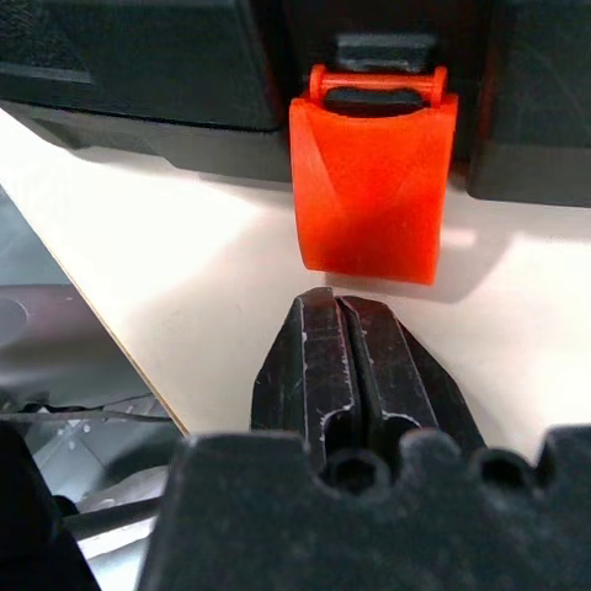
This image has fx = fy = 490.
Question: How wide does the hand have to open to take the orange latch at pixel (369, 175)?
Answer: 2.6 centimeters

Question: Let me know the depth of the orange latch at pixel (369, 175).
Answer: 8.3 centimeters

